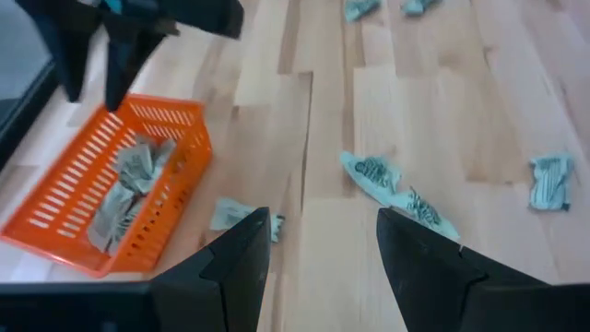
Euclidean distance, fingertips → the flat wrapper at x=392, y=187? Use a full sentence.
The separation between the fingertips and the flat wrapper at x=392, y=187 measures 0.144 meters.

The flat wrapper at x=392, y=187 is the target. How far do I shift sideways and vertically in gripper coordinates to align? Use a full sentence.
The alignment correction needed for the flat wrapper at x=392, y=187 in the tool frame is 0.065 meters to the right and 0.040 meters down.

